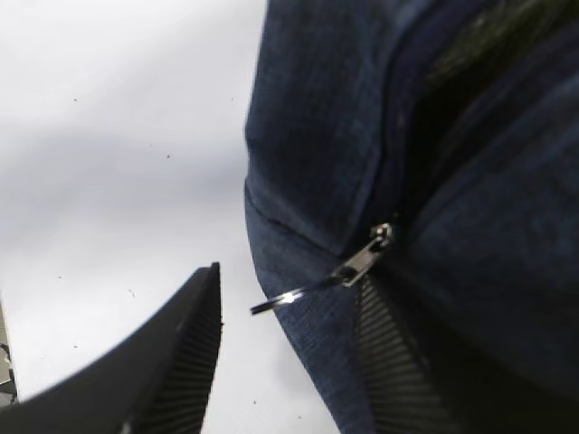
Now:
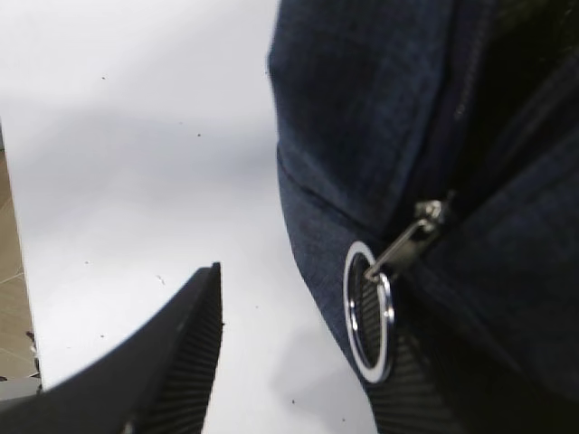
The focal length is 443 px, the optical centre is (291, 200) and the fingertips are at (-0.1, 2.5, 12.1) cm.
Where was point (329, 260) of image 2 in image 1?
[288, 276]
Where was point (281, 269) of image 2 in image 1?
[245, 281]
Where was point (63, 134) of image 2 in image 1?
[36, 153]
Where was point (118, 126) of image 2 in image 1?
[91, 146]
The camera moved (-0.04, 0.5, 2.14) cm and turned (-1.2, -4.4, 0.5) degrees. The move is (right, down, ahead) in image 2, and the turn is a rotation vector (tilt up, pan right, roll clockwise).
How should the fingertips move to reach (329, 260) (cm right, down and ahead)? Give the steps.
In image 1: (288, 276)
Lens distortion: small
Without the rotation = (288, 276) rotated by (1.2, 4.4, -0.5) degrees = (323, 267)
Disparity in y = 267 − 260 = 7 px, too small to triangulate
Depth ≈ 12.9 cm
Right of the camera = (x − centre x) × depth ÷ focal length = (329 − 291) × 12.9 ÷ 443 = 1.1 cm
Down from the camera = (y − centre y) × depth ÷ focal length = (260 − 200) × 12.9 ÷ 443 = 1.7 cm
Offset = (right, down, depth) − fingertips = (1.1, 1.7, 12.9) − (-0.1, 2.5, 12.1) = (1.2, -0.8, 0.8) cm
Between the fingers? maybe
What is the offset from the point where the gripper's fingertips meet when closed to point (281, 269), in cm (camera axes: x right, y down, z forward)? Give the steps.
In image 1: (245, 281)
Lens distortion: small
Without the rotation = (245, 281) rotated by (1.2, 4.4, -0.5) degrees = (280, 271)
Disparity in y = 271 − 269 = 2 px, too small to triangulate
Depth ≈ 21.6 cm
Right of the camera = (x − centre x) × depth ÷ focal length = (281 − 291) × 21.6 ÷ 443 = -0.5 cm
Down from the camera = (y − centre y) × depth ÷ focal length = (269 − 200) × 21.6 ÷ 443 = 3.4 cm
Offset = (right, down, depth) − fingertips = (-0.5, 3.4, 21.6) − (-0.1, 2.5, 12.1) = (-0.4, 0.9, 9.5) cm
Between the fingers? no
